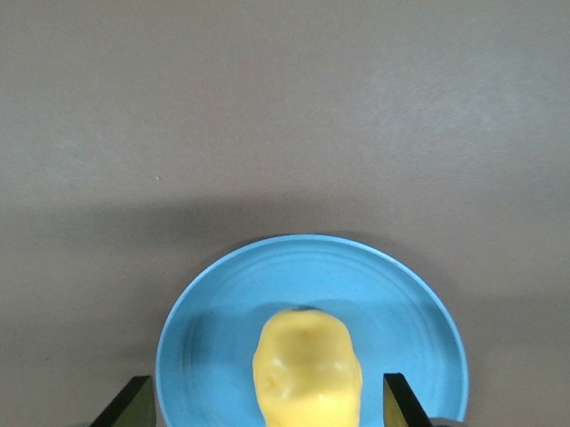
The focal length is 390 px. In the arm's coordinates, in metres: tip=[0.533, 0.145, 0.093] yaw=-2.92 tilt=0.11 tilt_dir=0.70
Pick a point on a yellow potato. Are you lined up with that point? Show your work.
Yellow potato: pixel (307, 372)
Going straight down, the gripper lands at: (280, 344)
Error right in the image: about 0.013 m
Error up in the image: about -0.013 m
Image right, in the arm's axes = (cos(yaw), sin(yaw)) = (cos(-2.92), sin(-2.92)) = (-0.976, -0.220)
Image up, in the arm's axes = (-sin(yaw), cos(yaw)) = (0.220, -0.976)
Move = error right * image right + error up * image up = 0.013 * (-0.976, -0.220) + (-0.013) * (0.220, -0.976) = (-0.016, 0.010) m
Goal = tip + move = (0.533, 0.145) + (-0.016, 0.010) = (0.517, 0.155) m
Distance to move = sqrt((-0.016)^2 + 0.010^2) = 0.019 m
Lined up (within 0.02 m)? 0.019 < 0.02, so yes
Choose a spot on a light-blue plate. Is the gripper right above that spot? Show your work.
Light-blue plate: pixel (403, 331)
Going straight down, the gripper lands at: (280, 344)
Error right in the image: about 0.071 m
Error up in the image: about -0.009 m, after correcting for the viewing angle (in raw pixels, the point is above the landing spot)
Image right, in the arm's axes = (cos(yaw), sin(yaw)) = (cos(-2.92), sin(-2.92)) = (-0.976, -0.220)
Image up, in the arm's axes = (-sin(yaw), cos(yaw)) = (0.220, -0.976)
Move = error right * image right + error up * image up = 0.071 * (-0.976, -0.220) + (-0.009) * (0.220, -0.976) = (-0.071, -0.007) m
Goal = tip + move = (0.533, 0.145) + (-0.071, -0.007) = (0.462, 0.138) m
Distance to move = sqrt((-0.071)^2 + (-0.007)^2) = 0.071 m
Lined up (within 0.02 m)? 0.071 >= 0.02, so no
